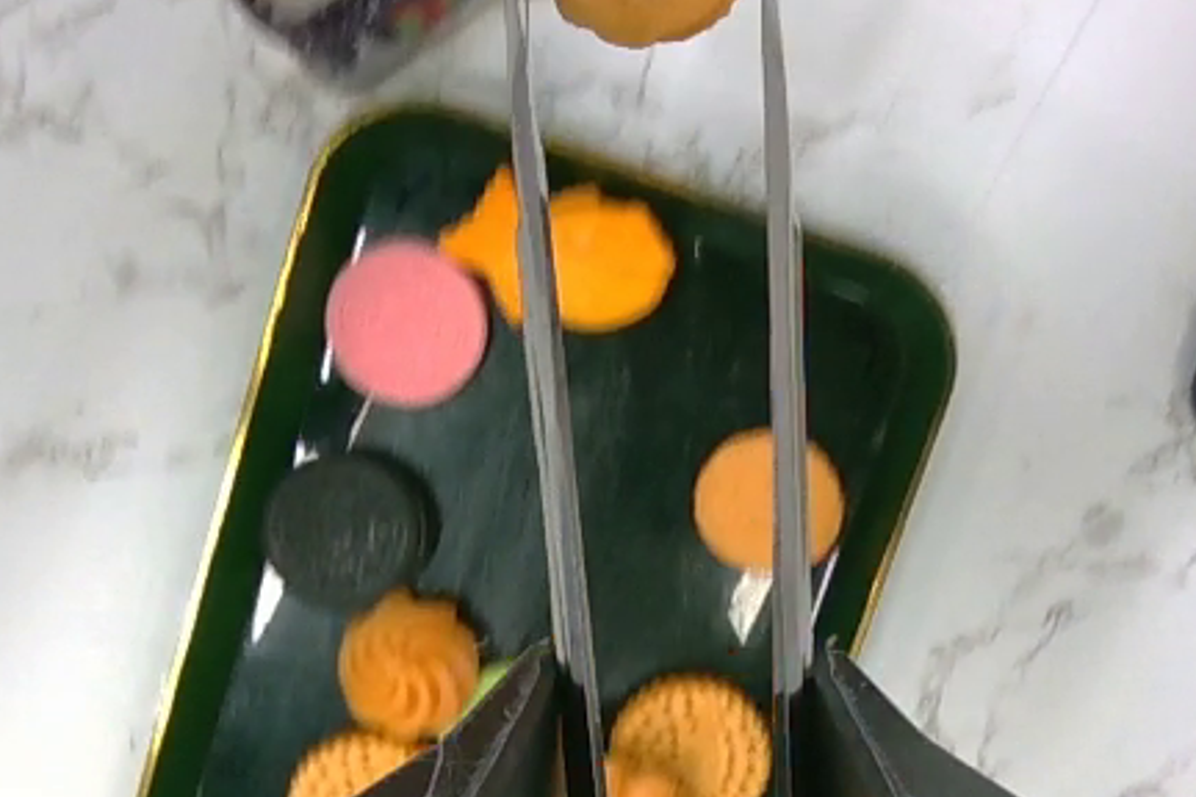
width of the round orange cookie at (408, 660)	3.9 cm
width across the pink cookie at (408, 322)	4.5 cm
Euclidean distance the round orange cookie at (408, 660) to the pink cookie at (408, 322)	9.5 cm
